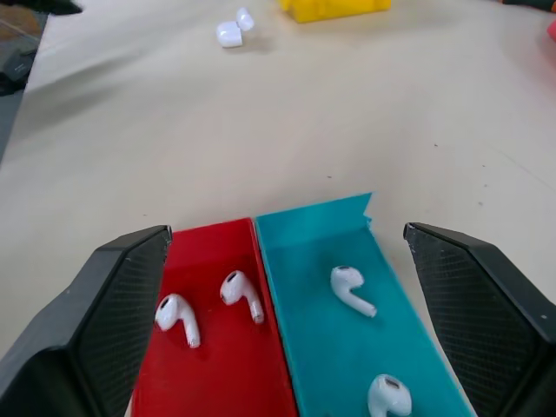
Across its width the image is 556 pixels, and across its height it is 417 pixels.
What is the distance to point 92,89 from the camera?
0.412m

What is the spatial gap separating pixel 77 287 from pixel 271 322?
0.117 metres

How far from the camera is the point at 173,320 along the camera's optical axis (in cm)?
19.3

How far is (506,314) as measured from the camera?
0.205ft

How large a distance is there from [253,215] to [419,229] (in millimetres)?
170

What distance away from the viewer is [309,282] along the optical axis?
0.214 metres

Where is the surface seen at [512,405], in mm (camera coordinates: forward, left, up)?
(61, -44, -36)

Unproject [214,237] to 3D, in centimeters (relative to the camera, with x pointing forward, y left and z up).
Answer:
(21.3, 3.5, -1.9)

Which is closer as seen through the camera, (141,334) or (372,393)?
(141,334)

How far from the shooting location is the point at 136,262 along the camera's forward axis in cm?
7.8

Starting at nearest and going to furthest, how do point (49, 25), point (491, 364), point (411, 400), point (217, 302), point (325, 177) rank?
point (491, 364)
point (411, 400)
point (217, 302)
point (325, 177)
point (49, 25)

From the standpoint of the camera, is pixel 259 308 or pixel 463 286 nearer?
pixel 463 286

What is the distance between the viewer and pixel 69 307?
0.197ft

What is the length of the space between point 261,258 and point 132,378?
0.402 feet

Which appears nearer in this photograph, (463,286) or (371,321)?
(463,286)

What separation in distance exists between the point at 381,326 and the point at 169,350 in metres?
0.119

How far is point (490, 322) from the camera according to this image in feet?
0.218

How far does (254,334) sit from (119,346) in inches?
5.31

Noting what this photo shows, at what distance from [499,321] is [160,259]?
80 millimetres

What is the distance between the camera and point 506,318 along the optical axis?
6.3cm

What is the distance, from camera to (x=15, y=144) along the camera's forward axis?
34.5 centimetres

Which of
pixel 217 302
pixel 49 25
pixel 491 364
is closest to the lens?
pixel 491 364

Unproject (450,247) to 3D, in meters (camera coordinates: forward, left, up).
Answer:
(0.081, -0.043, -0.009)
